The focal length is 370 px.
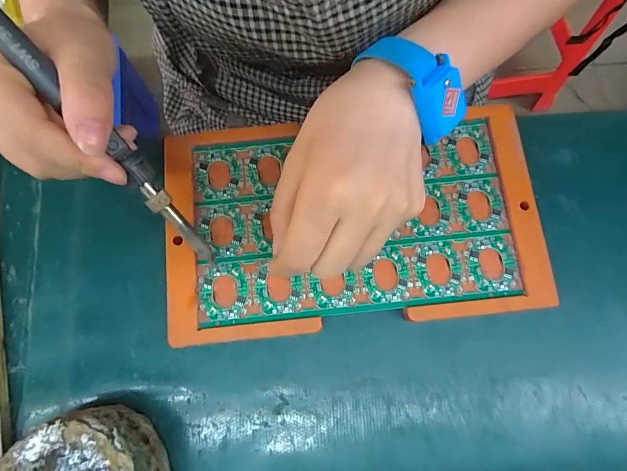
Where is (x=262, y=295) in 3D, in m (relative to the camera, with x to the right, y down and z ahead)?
(-0.032, 0.038, 0.237)

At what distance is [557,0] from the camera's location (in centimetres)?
24.3

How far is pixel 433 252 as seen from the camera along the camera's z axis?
242 millimetres

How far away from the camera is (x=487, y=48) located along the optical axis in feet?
0.795

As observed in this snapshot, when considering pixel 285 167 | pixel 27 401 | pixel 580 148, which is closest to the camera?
pixel 285 167

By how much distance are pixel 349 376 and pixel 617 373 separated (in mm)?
167

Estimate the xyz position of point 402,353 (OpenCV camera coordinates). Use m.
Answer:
(0.057, 0.076, 0.240)

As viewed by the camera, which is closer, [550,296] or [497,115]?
[550,296]

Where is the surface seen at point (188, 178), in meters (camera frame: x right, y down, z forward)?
(-0.083, -0.038, 0.250)

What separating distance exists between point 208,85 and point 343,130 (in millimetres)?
257

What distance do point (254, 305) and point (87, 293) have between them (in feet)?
0.364

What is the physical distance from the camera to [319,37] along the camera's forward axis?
211mm

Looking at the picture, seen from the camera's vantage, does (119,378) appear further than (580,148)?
No

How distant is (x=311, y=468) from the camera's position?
225 mm

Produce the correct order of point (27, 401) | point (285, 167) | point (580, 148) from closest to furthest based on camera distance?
1. point (285, 167)
2. point (27, 401)
3. point (580, 148)

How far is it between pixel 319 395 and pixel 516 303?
0.443 ft

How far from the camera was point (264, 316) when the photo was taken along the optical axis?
0.234m

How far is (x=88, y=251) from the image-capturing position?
0.251 meters

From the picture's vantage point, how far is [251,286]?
238mm

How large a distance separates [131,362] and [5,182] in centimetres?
15.6

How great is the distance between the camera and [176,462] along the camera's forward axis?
0.736 ft

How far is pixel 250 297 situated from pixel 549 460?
0.208 meters

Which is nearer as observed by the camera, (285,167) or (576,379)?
(285,167)
